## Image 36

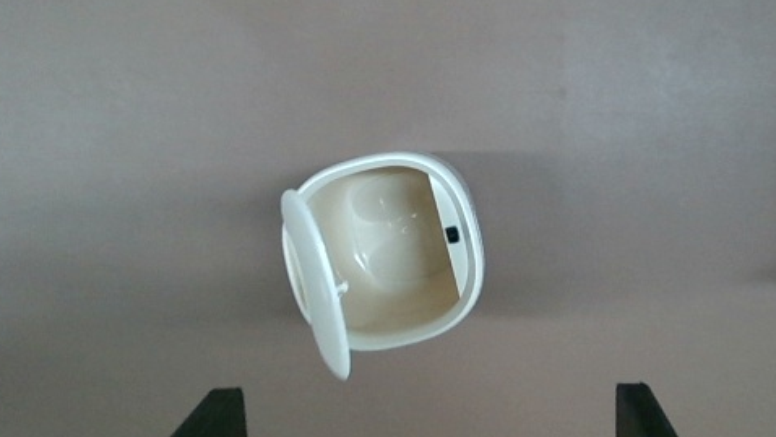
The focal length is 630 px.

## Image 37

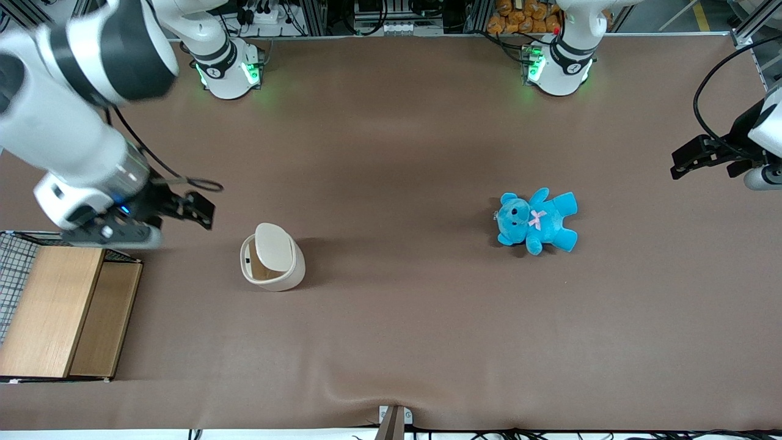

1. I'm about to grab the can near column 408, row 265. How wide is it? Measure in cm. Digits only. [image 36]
14
